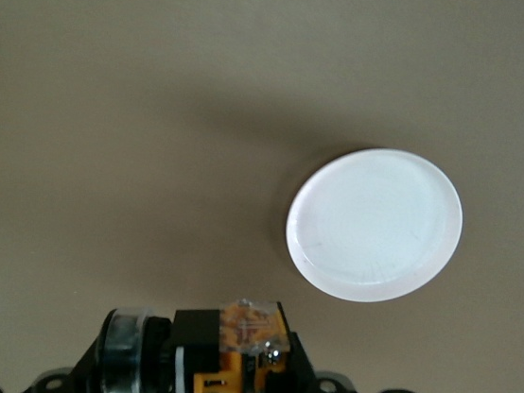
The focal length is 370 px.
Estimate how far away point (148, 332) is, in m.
0.126
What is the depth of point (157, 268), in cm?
47.7
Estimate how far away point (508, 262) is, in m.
0.415
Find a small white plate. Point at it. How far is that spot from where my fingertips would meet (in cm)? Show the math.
Where the fingertips would meet: pixel (203, 347), depth ≈ 16.4 cm
Small white plate: pixel (375, 222), depth ≈ 41.5 cm
Ahead = object depth - fingertip depth = 41.5 - 16.4 = 25.1 cm
Right of the fingertips ≈ 17.8 cm
Down from the fingertips ≈ -5.0 cm
Distance = √(ahead² + right² + down²) = √(25.1² + 17.8² + (-5.0)²) = 31.2 cm
